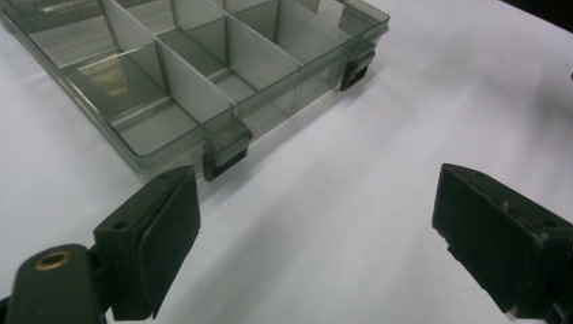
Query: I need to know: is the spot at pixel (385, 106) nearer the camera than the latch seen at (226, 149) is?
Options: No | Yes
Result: No
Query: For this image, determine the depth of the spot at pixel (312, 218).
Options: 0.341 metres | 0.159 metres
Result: 0.159 metres
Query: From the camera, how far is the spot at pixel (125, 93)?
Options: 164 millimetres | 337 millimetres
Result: 164 millimetres
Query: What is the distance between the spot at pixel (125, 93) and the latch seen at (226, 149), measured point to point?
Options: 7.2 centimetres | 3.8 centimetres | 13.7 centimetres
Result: 7.2 centimetres
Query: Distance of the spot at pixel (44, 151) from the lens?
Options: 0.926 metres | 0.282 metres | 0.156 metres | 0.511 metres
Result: 0.156 metres
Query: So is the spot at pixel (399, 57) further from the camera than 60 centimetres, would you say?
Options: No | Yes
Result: No
